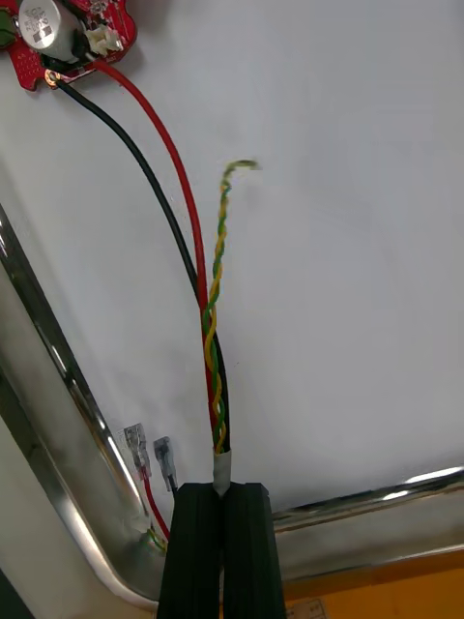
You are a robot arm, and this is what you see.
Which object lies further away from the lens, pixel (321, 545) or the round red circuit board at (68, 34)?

Pixel (321, 545)

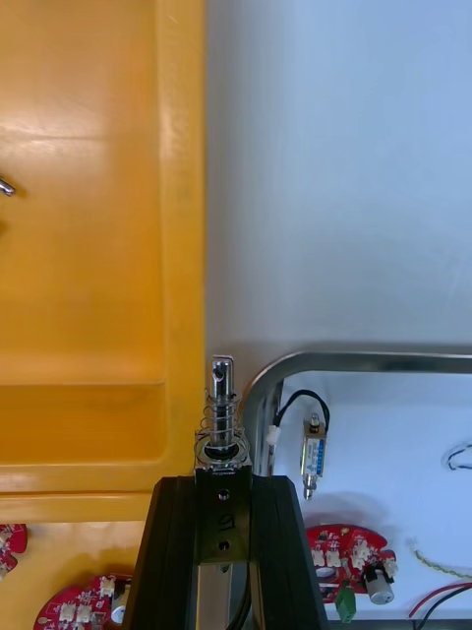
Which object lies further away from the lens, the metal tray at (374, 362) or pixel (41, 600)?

Pixel (41, 600)

